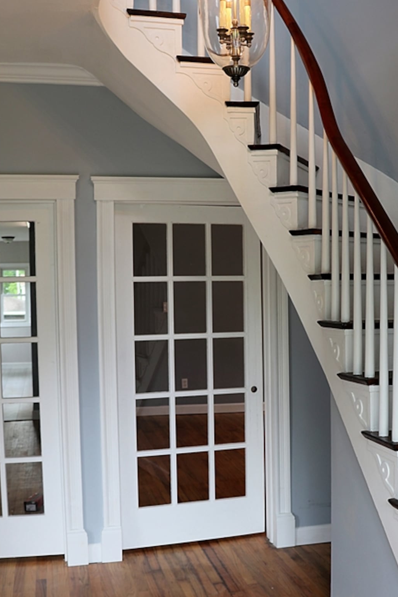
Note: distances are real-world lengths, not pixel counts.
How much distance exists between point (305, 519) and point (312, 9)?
9.85ft

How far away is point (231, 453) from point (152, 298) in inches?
42.3

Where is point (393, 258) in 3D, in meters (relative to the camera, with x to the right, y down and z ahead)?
(0.66, -0.14, 2.33)

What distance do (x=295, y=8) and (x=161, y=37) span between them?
1309 millimetres

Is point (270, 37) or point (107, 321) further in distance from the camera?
point (107, 321)

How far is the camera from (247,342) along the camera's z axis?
4.22m

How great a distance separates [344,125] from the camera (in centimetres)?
385

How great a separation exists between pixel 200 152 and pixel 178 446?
68.1 inches

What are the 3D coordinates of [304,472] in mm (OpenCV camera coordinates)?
(642, 1061, 4160)

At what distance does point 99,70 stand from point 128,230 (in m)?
0.89

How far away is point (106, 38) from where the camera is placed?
3.12 meters

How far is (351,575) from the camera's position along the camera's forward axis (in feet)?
9.43

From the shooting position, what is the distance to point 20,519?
3981 mm

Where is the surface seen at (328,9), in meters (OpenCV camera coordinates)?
(0.72, -1.60, 3.82)

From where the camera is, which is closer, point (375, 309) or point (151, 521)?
point (375, 309)

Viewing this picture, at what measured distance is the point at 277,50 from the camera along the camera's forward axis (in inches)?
162

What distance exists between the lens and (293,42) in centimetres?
300

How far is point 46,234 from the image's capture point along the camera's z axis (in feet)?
13.0

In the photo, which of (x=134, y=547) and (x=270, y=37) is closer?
(x=270, y=37)

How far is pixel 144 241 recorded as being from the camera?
4.10m

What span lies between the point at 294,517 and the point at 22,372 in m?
1.81
